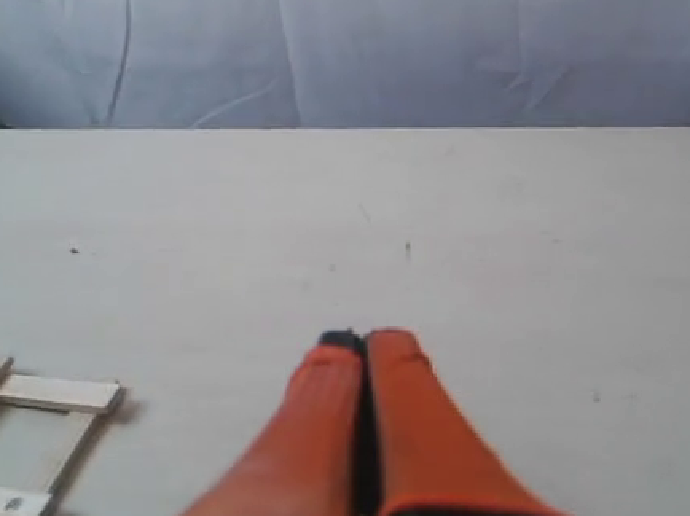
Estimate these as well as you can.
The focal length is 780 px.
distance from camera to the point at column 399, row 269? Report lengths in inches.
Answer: 22.3
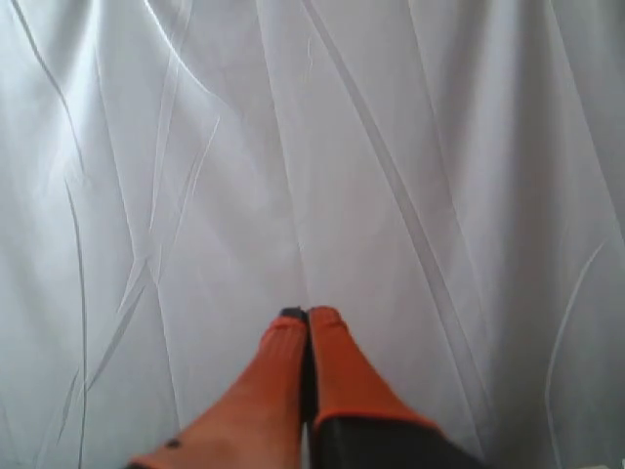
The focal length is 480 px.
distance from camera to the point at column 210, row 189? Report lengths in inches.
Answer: 31.4
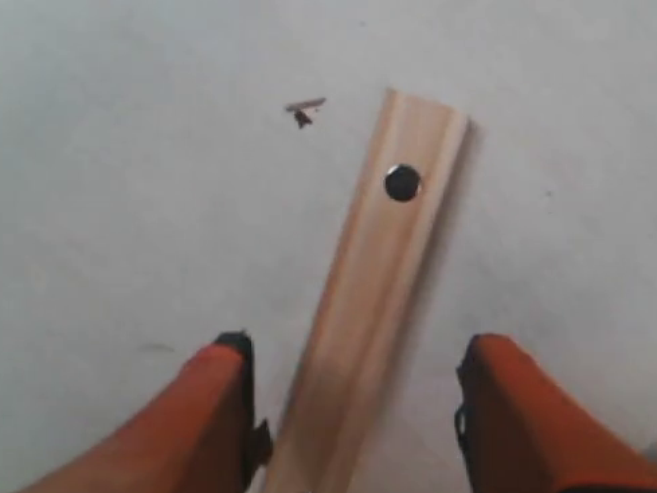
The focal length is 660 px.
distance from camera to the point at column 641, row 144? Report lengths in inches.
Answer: 5.4
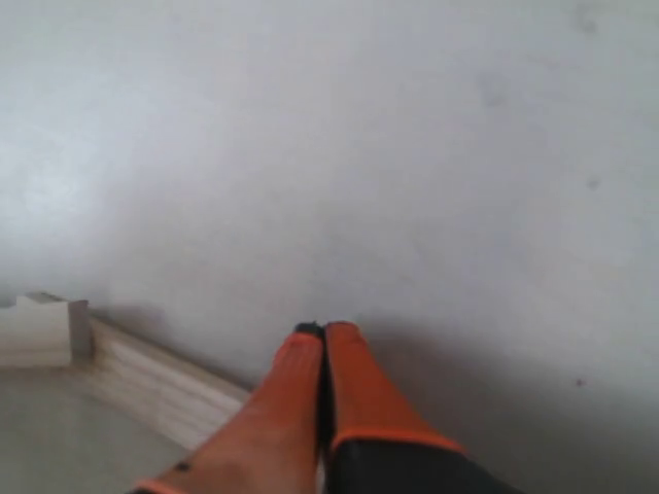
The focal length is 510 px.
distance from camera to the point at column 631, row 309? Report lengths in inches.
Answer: 4.3
